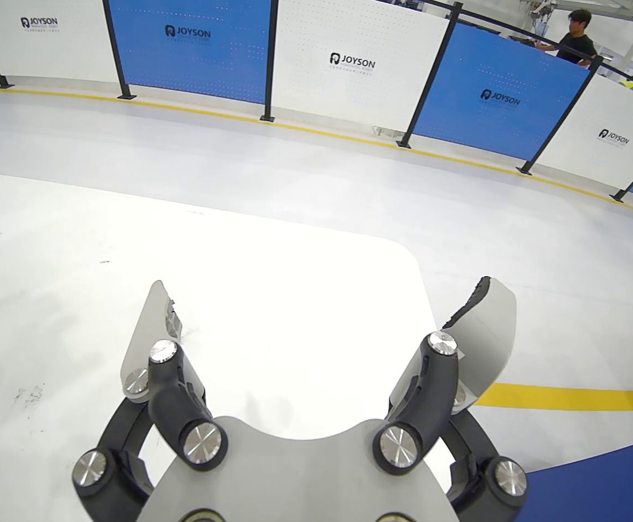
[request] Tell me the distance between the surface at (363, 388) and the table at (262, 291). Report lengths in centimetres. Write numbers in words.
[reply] sixteen centimetres
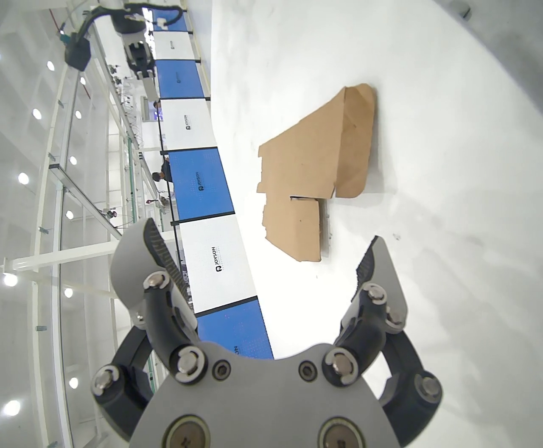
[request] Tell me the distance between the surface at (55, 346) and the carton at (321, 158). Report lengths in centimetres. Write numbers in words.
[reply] four hundred sixty-eight centimetres
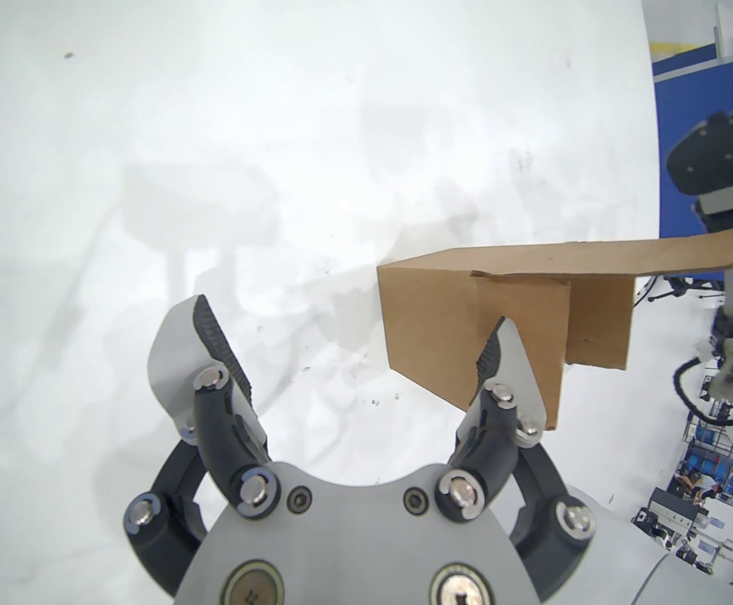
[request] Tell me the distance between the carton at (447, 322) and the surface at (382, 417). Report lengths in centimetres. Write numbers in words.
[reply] eleven centimetres
